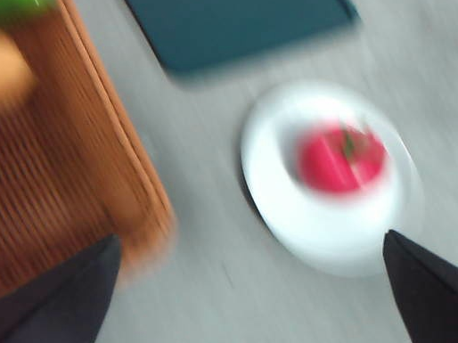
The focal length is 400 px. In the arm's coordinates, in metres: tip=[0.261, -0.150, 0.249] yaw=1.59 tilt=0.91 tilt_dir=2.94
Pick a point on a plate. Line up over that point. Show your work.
Plate: at (282, 199)
Where the gripper would land: (177, 326)
Error right in the picture: about 0.088 m
Error up in the picture: about 0.112 m
Picture right, in the arm's axes = (cos(yaw), sin(yaw)) = (cos(1.59), sin(1.59)) = (-0.019, 1.000)
Picture up, in the arm's axes = (-sin(yaw), cos(yaw)) = (-1.000, -0.019)
Move = error right * picture right + error up * picture up = 0.088 * (-0.019, 1.000) + 0.112 * (-1.000, -0.019) = (-0.114, 0.086) m
Target = tip + move = (0.261, -0.150) + (-0.114, 0.086) = (0.147, -0.064) m
Length of the move = sqrt((-0.114)^2 + 0.086^2) = 0.143 m
Lined up before the move (within 0.02 m)? 0.143 >= 0.02, so no
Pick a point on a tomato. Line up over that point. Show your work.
Tomato: at (342, 159)
Where the gripper would land: (177, 326)
Error right in the picture: about 0.126 m
Error up in the picture: about 0.132 m
Picture right, in the arm's axes = (cos(yaw), sin(yaw)) = (cos(1.59), sin(1.59)) = (-0.019, 1.000)
Picture up, in the arm's axes = (-sin(yaw), cos(yaw)) = (-1.000, -0.019)
Move = error right * picture right + error up * picture up = 0.126 * (-0.019, 1.000) + 0.132 * (-1.000, -0.019) = (-0.134, 0.123) m
Target = tip + move = (0.261, -0.150) + (-0.134, 0.123) = (0.127, -0.027) m
Length of the move = sqrt((-0.134)^2 + 0.123^2) = 0.182 m
Lined up before the move (within 0.02 m)? 0.182 >= 0.02, so no
